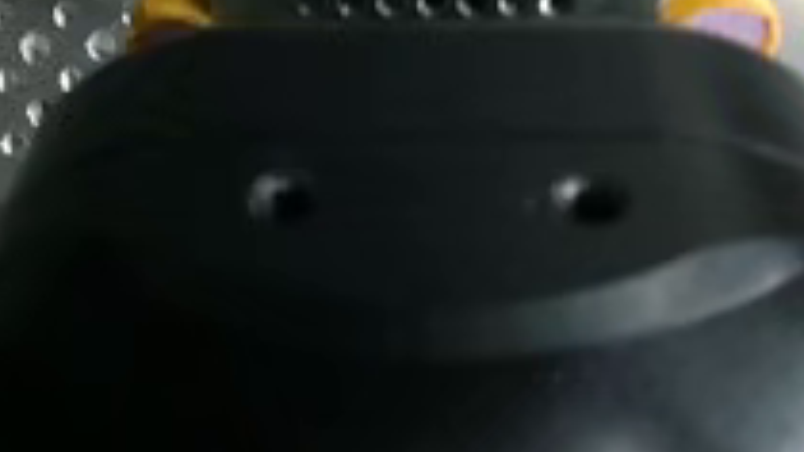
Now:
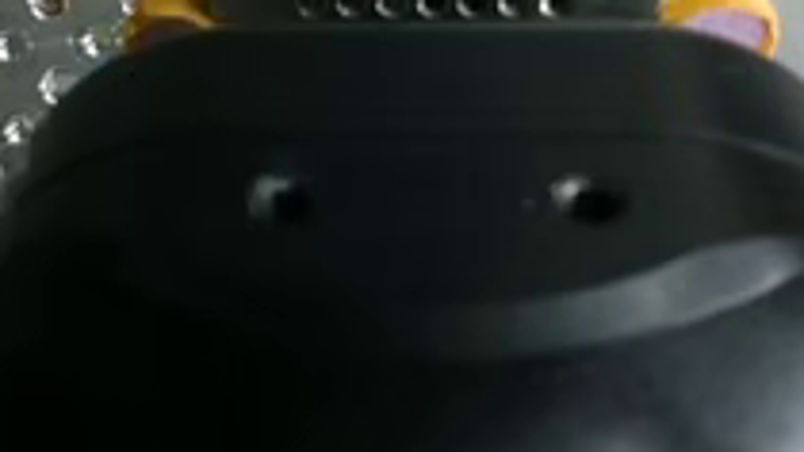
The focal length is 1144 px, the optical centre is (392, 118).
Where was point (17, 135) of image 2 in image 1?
hidden
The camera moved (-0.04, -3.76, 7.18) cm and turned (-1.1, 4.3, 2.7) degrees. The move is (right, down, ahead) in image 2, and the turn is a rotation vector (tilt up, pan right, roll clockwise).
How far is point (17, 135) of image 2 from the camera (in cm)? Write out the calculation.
In image 1: hidden, so can't triangulate
Depth by eye: about 27.1 cm
